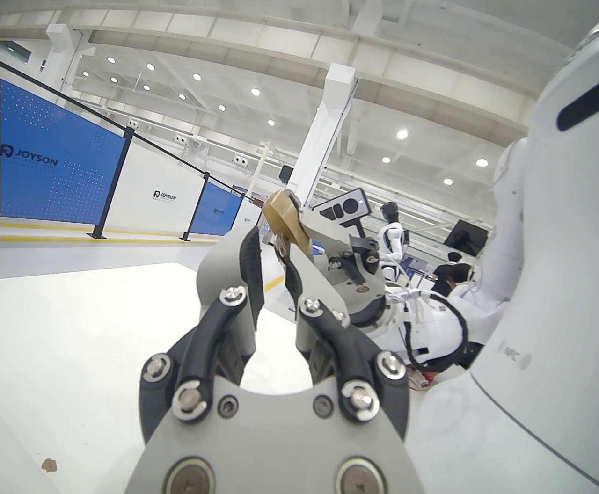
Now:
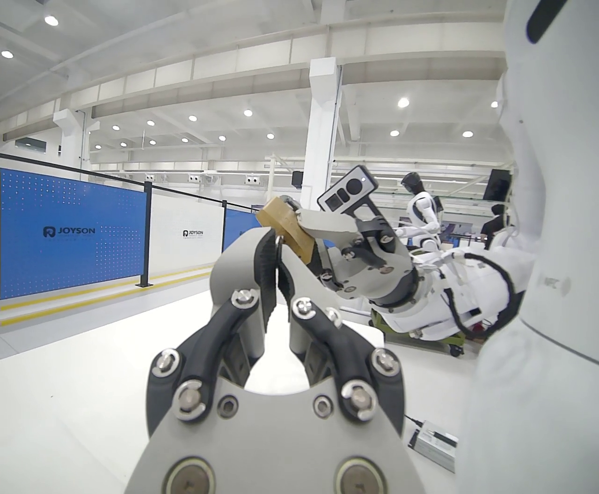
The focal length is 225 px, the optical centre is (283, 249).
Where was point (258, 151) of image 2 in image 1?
[255, 133]
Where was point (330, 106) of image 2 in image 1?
[336, 114]
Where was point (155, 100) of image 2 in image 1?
[162, 45]
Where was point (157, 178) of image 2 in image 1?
[141, 127]
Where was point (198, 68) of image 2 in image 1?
[218, 29]
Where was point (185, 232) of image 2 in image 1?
[157, 192]
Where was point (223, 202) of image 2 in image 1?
[206, 174]
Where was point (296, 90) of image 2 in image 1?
[309, 87]
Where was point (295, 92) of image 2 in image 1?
[308, 89]
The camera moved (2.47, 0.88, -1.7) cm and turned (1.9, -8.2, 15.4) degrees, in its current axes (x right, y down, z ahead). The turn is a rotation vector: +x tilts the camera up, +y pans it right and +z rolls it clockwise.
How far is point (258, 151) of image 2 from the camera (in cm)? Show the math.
Match in image 1: (255, 133)
Lens distortion: small
With the camera's turn undone = (255, 133) rotated by (-1.9, 8.2, -15.4) degrees = (259, 151)
Parallax in x = 259 - 258 = 1 px, too small to triangulate
Estimated depth ~ 872.4 cm
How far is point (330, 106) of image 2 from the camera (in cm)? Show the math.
Match in image 1: (336, 114)
Lens distortion: small
With the camera's turn undone = (336, 114) rotated by (-1.9, 8.2, -15.4) degrees = (331, 106)
Parallax in x = 331 - 330 = 1 px, too small to triangulate
Estimated depth ~ 619.0 cm
